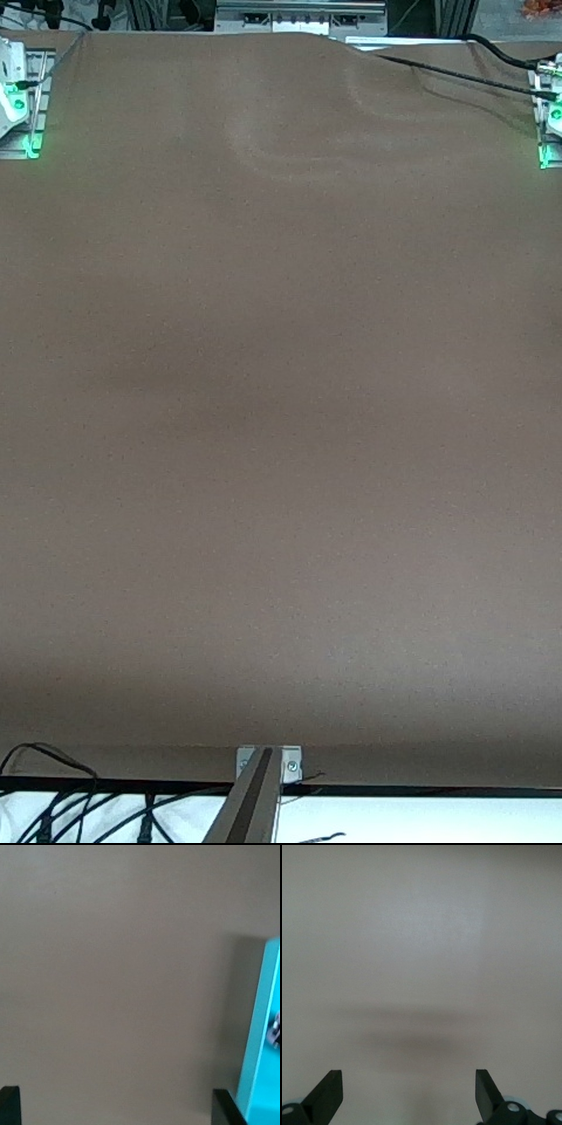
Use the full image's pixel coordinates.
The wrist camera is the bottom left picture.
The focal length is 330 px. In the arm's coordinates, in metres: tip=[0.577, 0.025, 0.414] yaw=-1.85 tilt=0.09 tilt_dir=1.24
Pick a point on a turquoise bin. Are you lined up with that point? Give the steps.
Turquoise bin: pixel (254, 1052)
Going straight down, the gripper lands at: (154, 984)
Gap right in the image ≈ 0.161 m
Gap up in the image ≈ -0.101 m
Image right, in the arm's axes = (cos(yaw), sin(yaw)) = (cos(-1.85), sin(-1.85)) = (-0.276, -0.961)
Image up, in the arm's axes = (-sin(yaw), cos(yaw)) = (0.961, -0.276)
Move = gap right × image right + gap up × image up = 0.161 × (-0.276, -0.961) + (-0.101) × (0.961, -0.276) = (-0.141, -0.127) m
New position = tip + move = (0.577, 0.025) + (-0.141, -0.127) = (0.436, -0.102) m
Length of the move = √((-0.141)² + (-0.127)²) = 0.190 m
Lined up (within 0.02 m)? 0.190 ≥ 0.02, so no
